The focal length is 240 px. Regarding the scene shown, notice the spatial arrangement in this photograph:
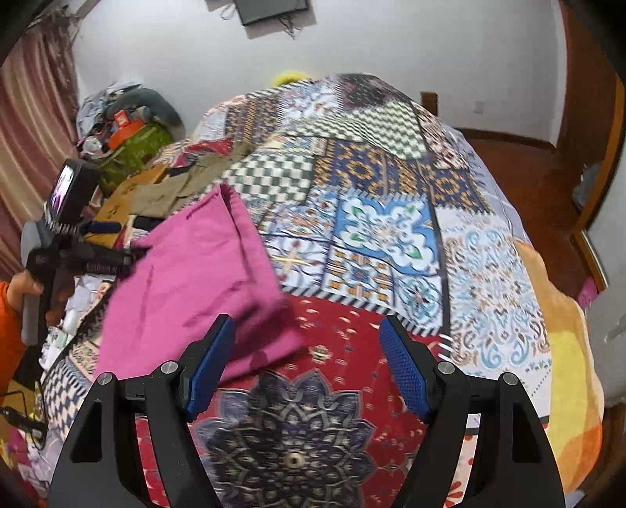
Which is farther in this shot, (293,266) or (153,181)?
(153,181)

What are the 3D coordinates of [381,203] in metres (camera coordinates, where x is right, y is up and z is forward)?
(0.110, 0.081, 0.337)

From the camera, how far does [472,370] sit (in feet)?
0.500

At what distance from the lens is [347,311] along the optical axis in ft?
0.619

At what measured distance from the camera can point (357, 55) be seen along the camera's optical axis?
104.2 centimetres

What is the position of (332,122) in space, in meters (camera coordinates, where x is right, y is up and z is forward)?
(0.053, 0.277, 0.434)

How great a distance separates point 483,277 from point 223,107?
2.961 ft

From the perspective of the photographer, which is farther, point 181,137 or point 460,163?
point 181,137

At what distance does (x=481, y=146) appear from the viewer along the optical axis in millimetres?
1256

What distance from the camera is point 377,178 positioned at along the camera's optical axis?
0.358m

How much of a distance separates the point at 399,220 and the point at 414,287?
108 millimetres

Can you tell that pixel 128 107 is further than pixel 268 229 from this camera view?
Yes

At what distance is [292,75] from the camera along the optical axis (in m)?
1.186

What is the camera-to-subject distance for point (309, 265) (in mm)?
224

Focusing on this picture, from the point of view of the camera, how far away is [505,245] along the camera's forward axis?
20.8 cm

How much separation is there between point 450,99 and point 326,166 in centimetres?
154.6

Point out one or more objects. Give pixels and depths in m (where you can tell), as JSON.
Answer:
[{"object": "pink pants", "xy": [196, 273]}, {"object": "bedspread", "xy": [470, 253], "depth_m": 0.227}]

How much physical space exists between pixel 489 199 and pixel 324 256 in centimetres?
29.7
